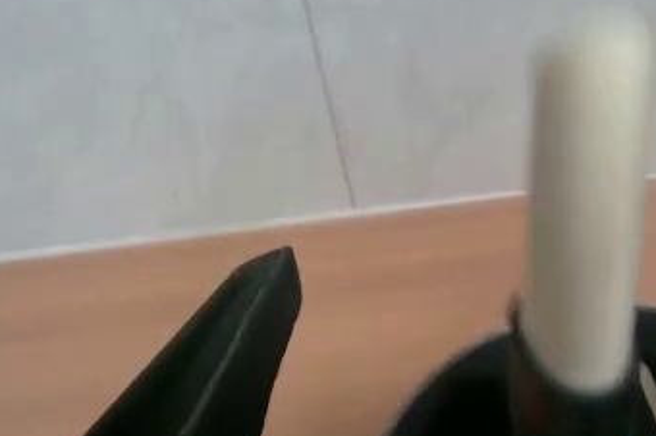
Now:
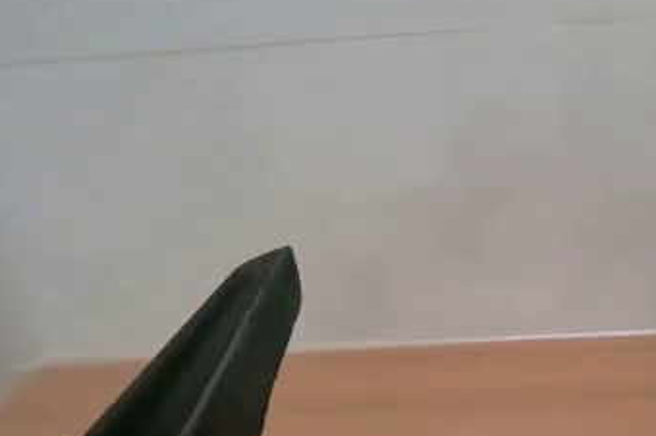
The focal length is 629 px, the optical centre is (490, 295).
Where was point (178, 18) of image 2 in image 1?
out of view
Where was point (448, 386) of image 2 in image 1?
[146, 281]
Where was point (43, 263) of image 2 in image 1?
out of view
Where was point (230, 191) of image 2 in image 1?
out of view
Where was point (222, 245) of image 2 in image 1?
out of view
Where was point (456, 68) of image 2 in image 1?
out of view
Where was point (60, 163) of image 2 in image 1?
out of view
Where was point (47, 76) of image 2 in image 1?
out of view
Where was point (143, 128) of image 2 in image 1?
out of view
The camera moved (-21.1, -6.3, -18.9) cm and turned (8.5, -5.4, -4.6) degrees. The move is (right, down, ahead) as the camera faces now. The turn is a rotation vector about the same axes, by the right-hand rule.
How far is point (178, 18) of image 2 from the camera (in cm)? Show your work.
Same point in image 1: out of view, so can't triangulate
Depth by eye ≈ 69.0 cm
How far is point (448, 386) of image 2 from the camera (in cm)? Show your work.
Same point in image 1: (146, 281)
Lens distortion: small
Corrected for the turn = (146, 281) rotated by (-8.5, 5.4, 4.6) degrees = (217, 349)
Parallax in x = 217 - 448 = -231 px
Pixels from centre = 217 - 490 = -273 px
Depth = (focal length × move right - pixels from centre × move ahead) / parallax = (629 × (-21.1) - (-273) × (-18.9)) / (-231) = (-13271.9 - 5159.7) / (-231) = -18431.6 / (-231) = 79.8 cm
